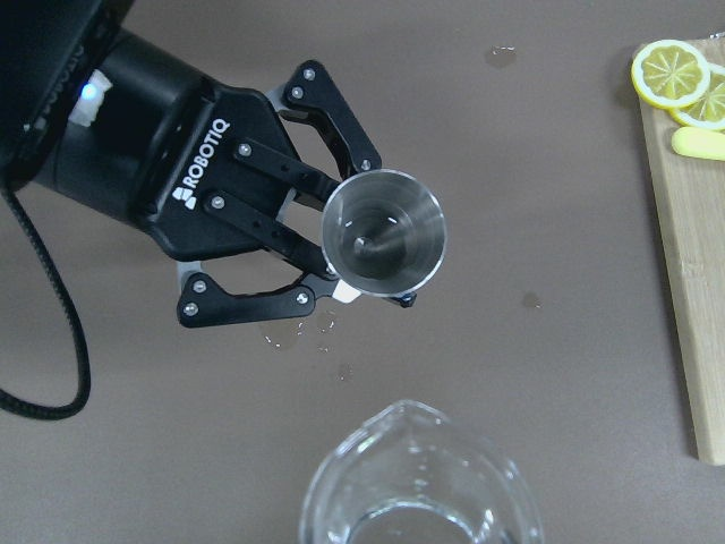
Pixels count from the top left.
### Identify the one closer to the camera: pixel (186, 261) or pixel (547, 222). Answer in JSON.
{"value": "pixel (186, 261)"}

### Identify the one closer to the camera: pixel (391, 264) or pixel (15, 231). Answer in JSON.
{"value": "pixel (391, 264)"}

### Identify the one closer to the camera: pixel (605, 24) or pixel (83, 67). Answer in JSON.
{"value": "pixel (83, 67)"}

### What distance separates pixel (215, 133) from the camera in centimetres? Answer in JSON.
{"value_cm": 22.5}

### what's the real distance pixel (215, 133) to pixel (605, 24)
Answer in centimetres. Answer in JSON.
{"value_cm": 37.6}

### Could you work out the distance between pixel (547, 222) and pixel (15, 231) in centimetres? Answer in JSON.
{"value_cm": 43.0}

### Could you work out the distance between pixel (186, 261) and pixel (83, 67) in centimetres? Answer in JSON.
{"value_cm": 8.4}

